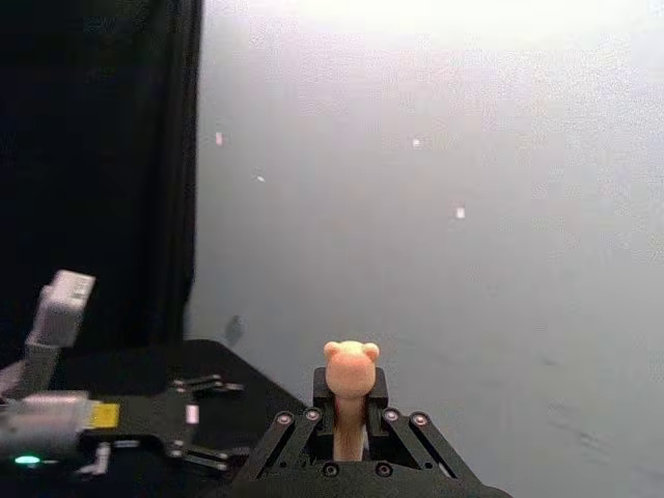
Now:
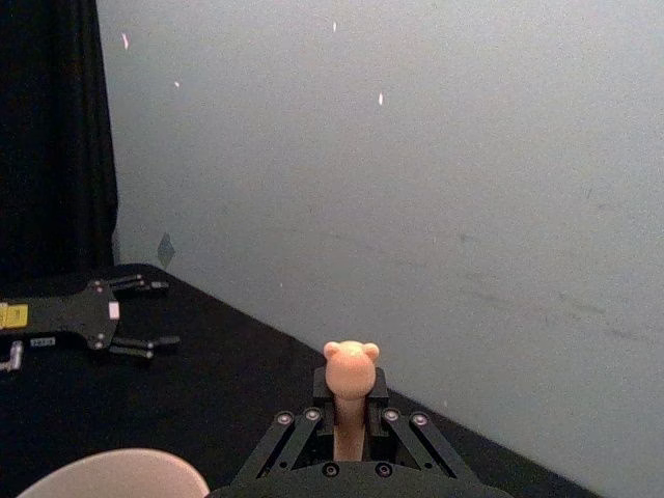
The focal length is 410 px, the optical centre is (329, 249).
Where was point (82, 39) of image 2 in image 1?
[180, 135]
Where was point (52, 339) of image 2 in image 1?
[136, 442]
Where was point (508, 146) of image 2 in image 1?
[603, 274]
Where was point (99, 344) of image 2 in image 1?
[177, 452]
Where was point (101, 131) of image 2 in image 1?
[186, 213]
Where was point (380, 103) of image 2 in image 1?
[460, 217]
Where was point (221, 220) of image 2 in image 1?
[291, 309]
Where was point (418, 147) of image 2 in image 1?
[500, 264]
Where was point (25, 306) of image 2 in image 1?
[115, 405]
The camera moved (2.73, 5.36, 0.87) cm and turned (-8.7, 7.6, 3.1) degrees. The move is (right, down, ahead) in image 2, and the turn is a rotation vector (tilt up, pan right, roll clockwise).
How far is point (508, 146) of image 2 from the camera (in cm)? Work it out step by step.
In image 1: (603, 274)
Lens distortion: small
With the camera's turn undone = (603, 274) rotated by (8.7, -7.6, -3.1) degrees = (531, 200)
Shift in y = 200 − 146 = 54 px
Pixels from centre = 200 − 249 = -49 px
Depth = (focal length × move down − pixels from centre × move ahead) / shift = (410 × 5.36 − (-49) × 0.87) / 54 = (2197.6 − (-42.63)) / 54 = 2240.23 / 54 = 41.5 cm
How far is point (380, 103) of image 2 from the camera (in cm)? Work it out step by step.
In image 1: (460, 217)
Lens distortion: small
With the camera's turn undone = (460, 217) rotated by (8.7, -7.6, -3.1) degrees = (401, 150)
Shift in y = 150 − 103 = 47 px
Pixels from centre = 150 − 249 = -99 px
Depth = (focal length × move down − pixels from centre × move ahead) / shift = (410 × 5.36 − (-99) × 0.87) / 47 = (2197.6 − (-86.13)) / 47 = 2283.73 / 47 = 48.6 cm
